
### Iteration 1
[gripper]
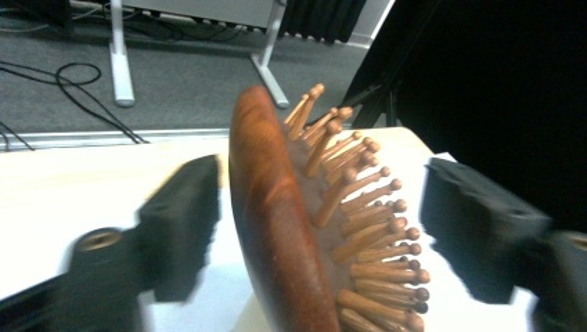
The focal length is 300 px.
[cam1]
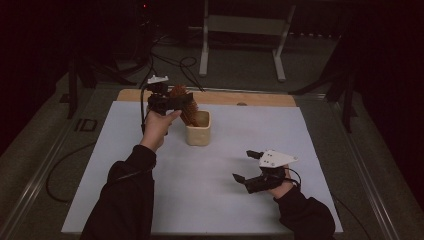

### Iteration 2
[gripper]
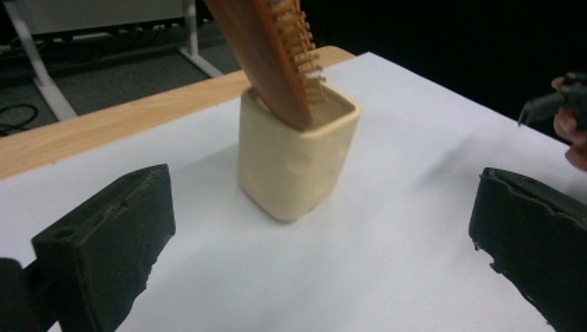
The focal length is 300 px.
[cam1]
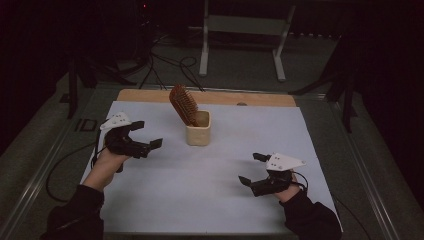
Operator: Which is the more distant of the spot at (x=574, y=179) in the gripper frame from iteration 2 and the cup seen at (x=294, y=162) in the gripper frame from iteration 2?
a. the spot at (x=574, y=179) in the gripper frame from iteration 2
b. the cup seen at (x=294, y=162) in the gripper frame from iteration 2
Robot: a
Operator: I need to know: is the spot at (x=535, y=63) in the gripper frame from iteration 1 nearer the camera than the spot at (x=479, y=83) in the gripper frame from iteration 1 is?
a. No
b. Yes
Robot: b
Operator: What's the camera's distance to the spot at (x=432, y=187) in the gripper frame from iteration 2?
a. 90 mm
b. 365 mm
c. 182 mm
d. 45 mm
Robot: b
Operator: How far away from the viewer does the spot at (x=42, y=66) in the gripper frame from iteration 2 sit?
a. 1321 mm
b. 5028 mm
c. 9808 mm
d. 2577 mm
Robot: a
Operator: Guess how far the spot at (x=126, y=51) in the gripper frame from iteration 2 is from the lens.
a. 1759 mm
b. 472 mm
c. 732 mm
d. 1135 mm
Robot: a
